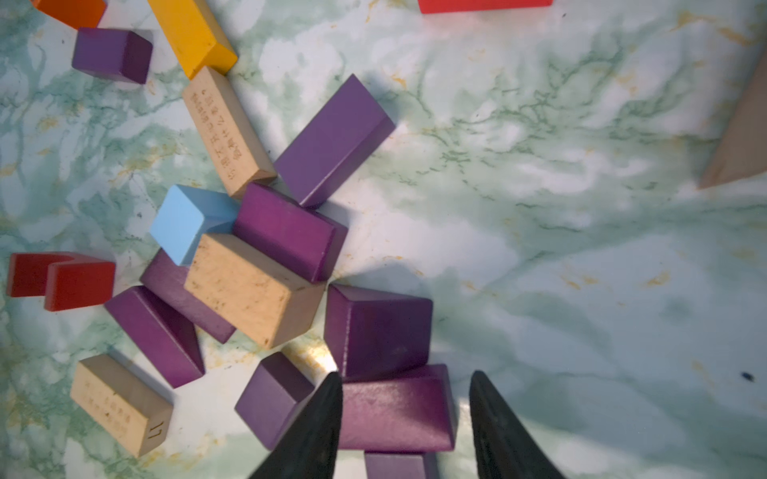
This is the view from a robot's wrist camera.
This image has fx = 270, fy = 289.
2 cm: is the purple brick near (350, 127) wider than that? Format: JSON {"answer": true}
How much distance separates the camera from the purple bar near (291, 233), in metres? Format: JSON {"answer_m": 0.135}
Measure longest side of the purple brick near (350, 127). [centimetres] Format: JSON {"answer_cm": 5.9}
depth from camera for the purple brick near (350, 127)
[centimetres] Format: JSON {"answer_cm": 13.0}
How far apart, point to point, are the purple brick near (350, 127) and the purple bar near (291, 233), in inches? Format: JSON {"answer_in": 2.3}
